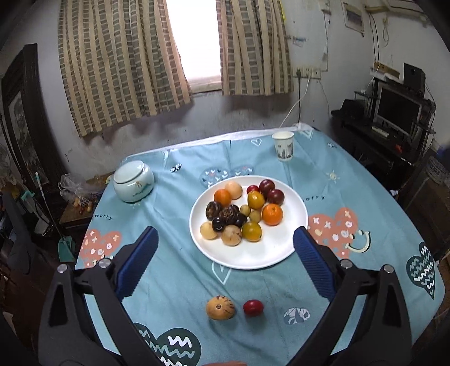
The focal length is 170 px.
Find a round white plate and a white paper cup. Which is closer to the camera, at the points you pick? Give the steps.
Round white plate: pixel (253, 253), depth ≈ 30.8 cm
White paper cup: pixel (283, 145), depth ≈ 50.8 cm
Compare the depths: 30.8 < 50.8
Closer: round white plate
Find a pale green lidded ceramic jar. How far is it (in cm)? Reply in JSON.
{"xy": [134, 182], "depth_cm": 43.8}
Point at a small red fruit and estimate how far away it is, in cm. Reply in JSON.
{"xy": [253, 307], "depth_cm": 21.3}
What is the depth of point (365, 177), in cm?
40.6
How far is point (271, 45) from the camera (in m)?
0.737
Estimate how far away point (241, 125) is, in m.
1.168
